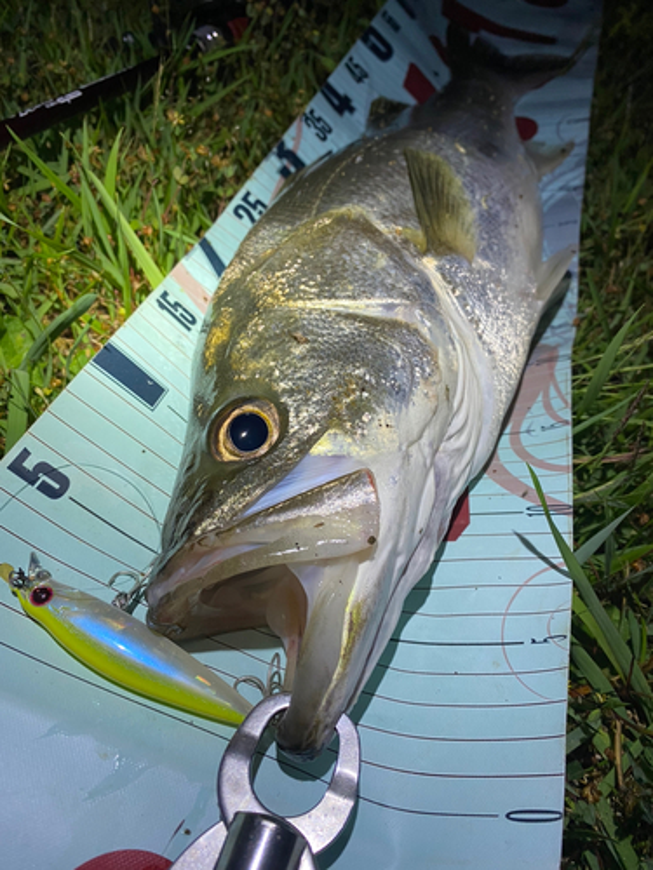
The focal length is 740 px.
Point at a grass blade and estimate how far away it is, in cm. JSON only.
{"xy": [129, 234], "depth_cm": 38.7}
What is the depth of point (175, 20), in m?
0.489
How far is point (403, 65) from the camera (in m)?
0.540
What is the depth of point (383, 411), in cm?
25.2
